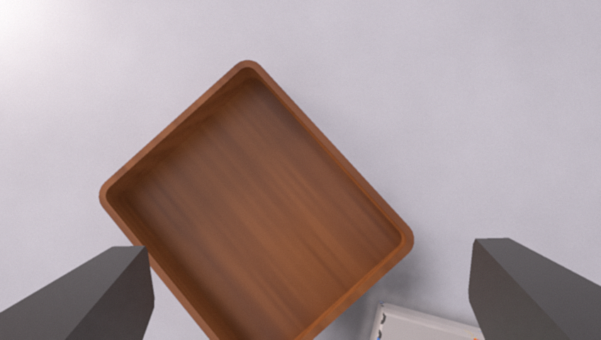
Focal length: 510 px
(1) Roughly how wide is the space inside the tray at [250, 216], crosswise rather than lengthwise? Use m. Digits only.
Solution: 0.075
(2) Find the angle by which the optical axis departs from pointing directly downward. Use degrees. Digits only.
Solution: 8
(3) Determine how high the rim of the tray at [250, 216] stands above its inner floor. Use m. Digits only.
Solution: 0.018
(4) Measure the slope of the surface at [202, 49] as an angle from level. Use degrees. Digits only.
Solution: 0
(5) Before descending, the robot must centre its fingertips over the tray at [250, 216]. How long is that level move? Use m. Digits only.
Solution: 0.031
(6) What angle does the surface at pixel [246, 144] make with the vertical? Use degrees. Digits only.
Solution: 90
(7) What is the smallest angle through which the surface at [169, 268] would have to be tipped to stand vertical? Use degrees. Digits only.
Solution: 0
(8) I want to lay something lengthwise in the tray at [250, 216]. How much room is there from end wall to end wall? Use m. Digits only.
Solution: 0.089
